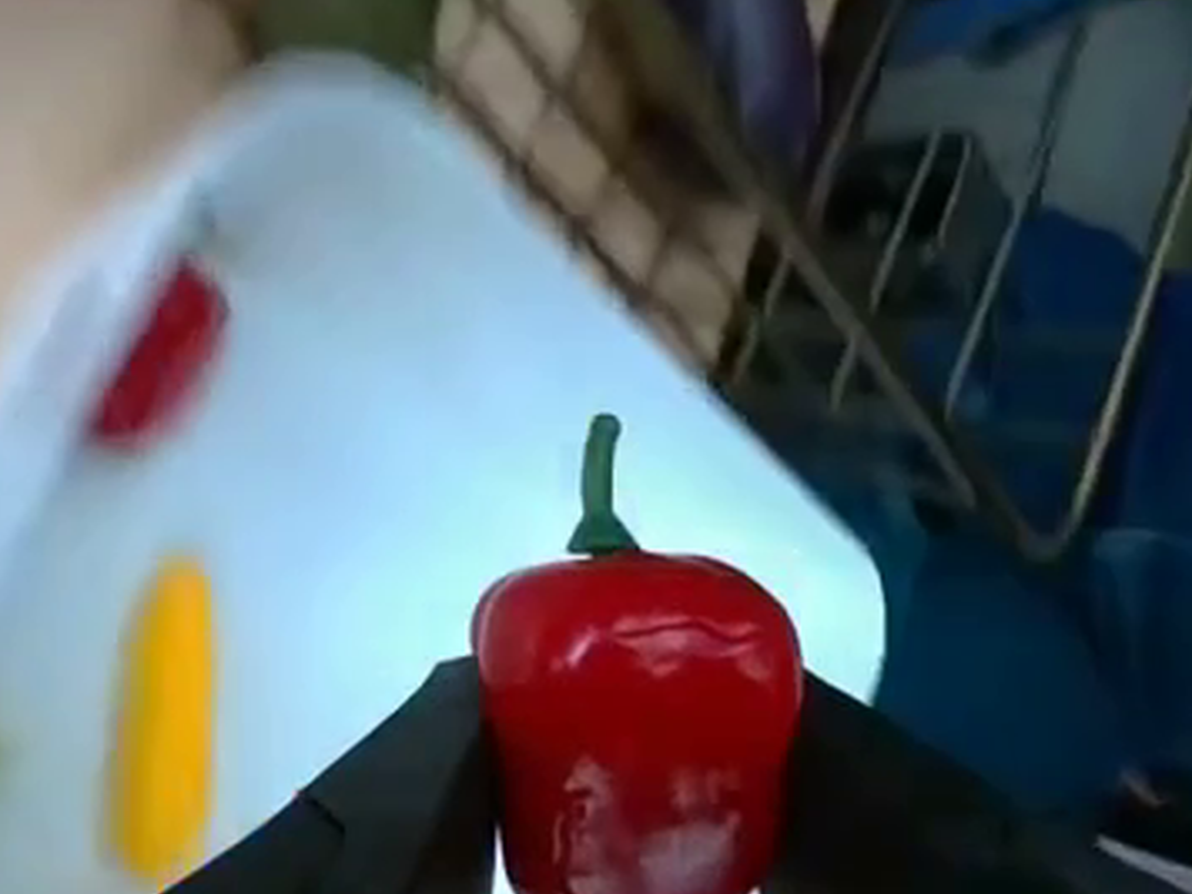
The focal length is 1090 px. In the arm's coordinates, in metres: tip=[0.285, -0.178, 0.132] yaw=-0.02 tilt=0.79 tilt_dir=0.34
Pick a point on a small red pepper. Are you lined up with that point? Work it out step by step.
Small red pepper: pixel (644, 741)
Spot straight below the gripper: (71, 573)
Gap right in the picture ≈ -0.015 m, after correcting for the viewing angle (in raw pixels, the point is right of the landing spot)
Gap up in the picture ≈ 0.004 m
Picture right, in the arm's axes = (cos(yaw), sin(yaw)) = (cos(-0.02), sin(-0.02)) = (1.000, -0.020)
Picture up, in the arm's axes = (-sin(yaw), cos(yaw)) = (0.020, 1.000)
Move = gap right * picture right + gap up * picture up = -0.015 * (1.000, -0.020) + 0.004 * (0.020, 1.000) = (-0.015, 0.004) m
Goal = tip + move = (0.285, -0.178) + (-0.015, 0.004) = (0.270, -0.174) m
Length of the move = sqrt((-0.015)^2 + 0.004^2) = 0.016 m
Lined up (within 0.02 m)? 0.016 < 0.02, so yes
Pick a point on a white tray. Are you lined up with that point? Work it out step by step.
White tray: pixel (410, 343)
Spot straight below the gripper: (71, 573)
Gap right in the picture ≈ 0.077 m
Gap up in the picture ≈ 0.046 m
Picture right, in the arm's axes = (cos(yaw), sin(yaw)) = (cos(-0.02), sin(-0.02)) = (1.000, -0.020)
Picture up, in the arm's axes = (-sin(yaw), cos(yaw)) = (0.020, 1.000)
Move = gap right * picture right + gap up * picture up = 0.077 * (1.000, -0.020) + 0.046 * (0.020, 1.000) = (0.078, 0.044) m
Goal = tip + move = (0.285, -0.178) + (0.078, 0.044) = (0.363, -0.134) m
Length of the move = sqrt(0.078^2 + 0.044^2) = 0.090 m
Lined up (within 0.02 m)? 0.090 >= 0.02, so no
